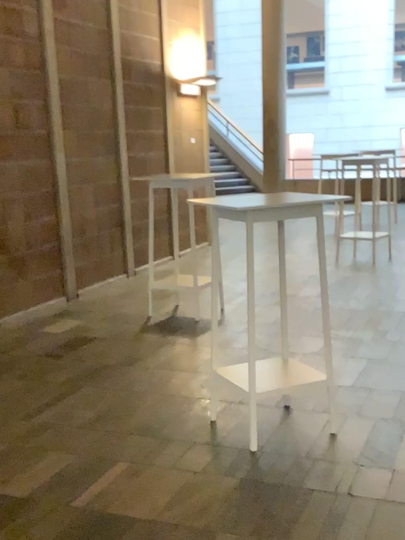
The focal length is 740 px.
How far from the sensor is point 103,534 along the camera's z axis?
9.14ft

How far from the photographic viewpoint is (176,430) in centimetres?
377

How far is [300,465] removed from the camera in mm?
3320

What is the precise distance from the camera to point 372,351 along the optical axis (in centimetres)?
487

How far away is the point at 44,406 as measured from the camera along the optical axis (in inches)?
164

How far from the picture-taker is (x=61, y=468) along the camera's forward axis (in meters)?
3.38

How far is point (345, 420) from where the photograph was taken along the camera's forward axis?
3823mm

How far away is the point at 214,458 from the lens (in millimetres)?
3429

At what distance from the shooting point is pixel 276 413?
154 inches
